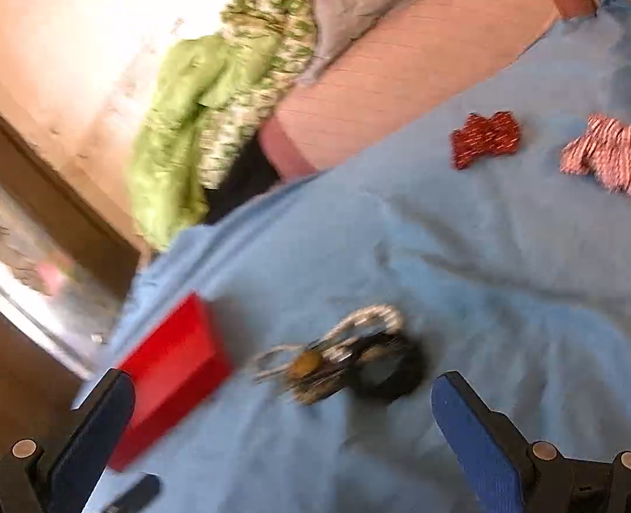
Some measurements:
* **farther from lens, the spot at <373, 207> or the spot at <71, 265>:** The spot at <71, 265>.
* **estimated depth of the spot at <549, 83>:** 36.4 cm.
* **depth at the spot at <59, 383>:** 92.9 cm.
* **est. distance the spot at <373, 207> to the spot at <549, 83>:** 31.2 cm.
